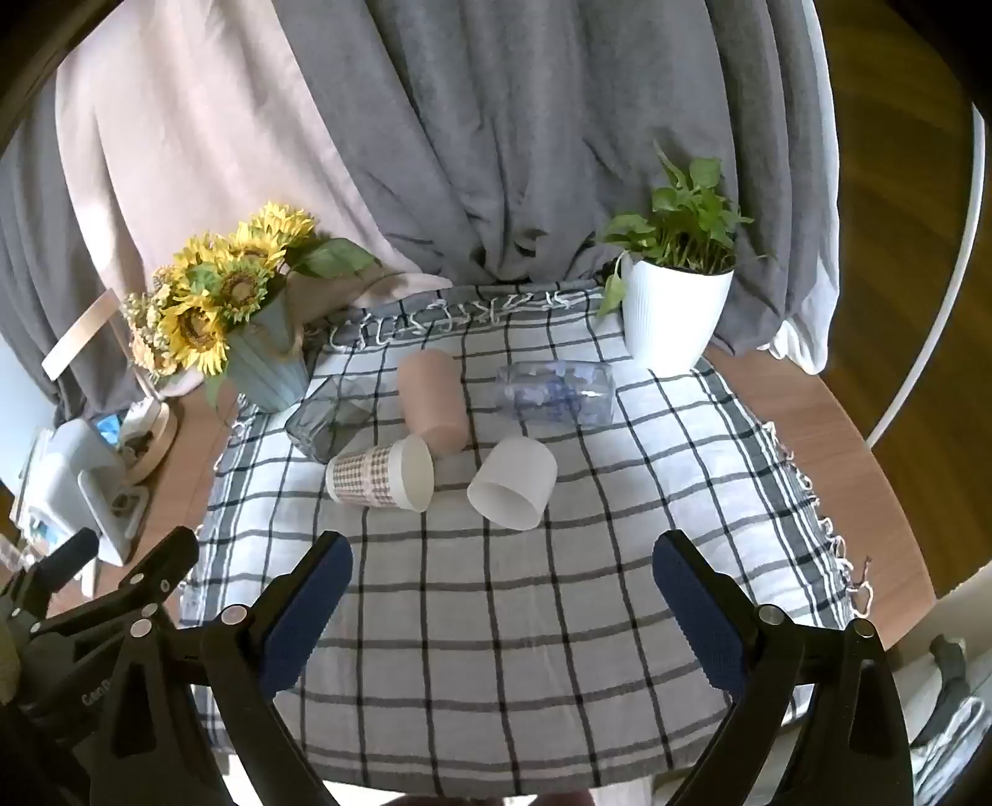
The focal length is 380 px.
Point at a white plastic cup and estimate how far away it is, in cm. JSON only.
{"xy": [394, 474], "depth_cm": 31.8}
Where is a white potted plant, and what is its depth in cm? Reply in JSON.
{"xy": [673, 284], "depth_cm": 35.5}
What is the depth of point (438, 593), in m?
0.31
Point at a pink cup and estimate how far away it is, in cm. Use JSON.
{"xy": [428, 376], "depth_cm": 39.9}
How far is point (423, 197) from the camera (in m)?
0.43
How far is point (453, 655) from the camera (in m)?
0.27
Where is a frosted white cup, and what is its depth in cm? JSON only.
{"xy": [511, 488], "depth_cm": 29.8}
